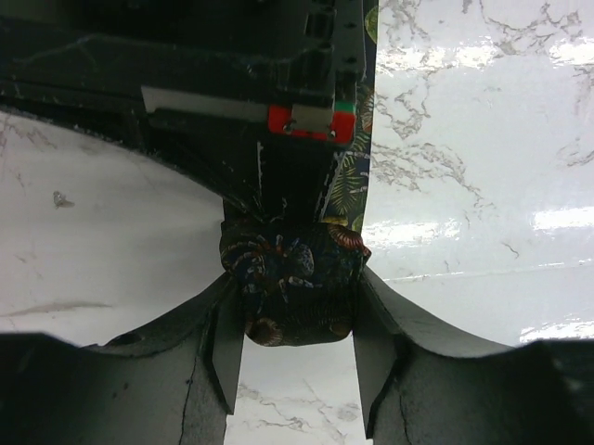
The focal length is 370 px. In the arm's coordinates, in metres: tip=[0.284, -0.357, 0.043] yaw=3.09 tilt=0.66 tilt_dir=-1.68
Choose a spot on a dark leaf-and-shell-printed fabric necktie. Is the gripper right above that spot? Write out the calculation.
Dark leaf-and-shell-printed fabric necktie: pixel (298, 273)
Where the gripper would land: (298, 269)
Error right in the picture ~ -0.001 m
Error up in the picture ~ 0.010 m
Picture right, in the arm's axes = (cos(yaw), sin(yaw)) = (cos(3.09), sin(3.09)) = (-0.999, 0.052)
Picture up, in the arm's axes = (-sin(yaw), cos(yaw)) = (-0.052, -0.999)
Move = error right * picture right + error up * picture up = -0.001 * (-0.999, 0.052) + 0.010 * (-0.052, -0.999) = (0.000, -0.010) m
Target = tip + move = (0.284, -0.357) + (0.000, -0.010) = (0.284, -0.367) m
Distance to move = sqrt(0.000**2 + (-0.010)**2) = 0.010 m
Lined up (within 0.02 m)? 0.010 < 0.02, so yes
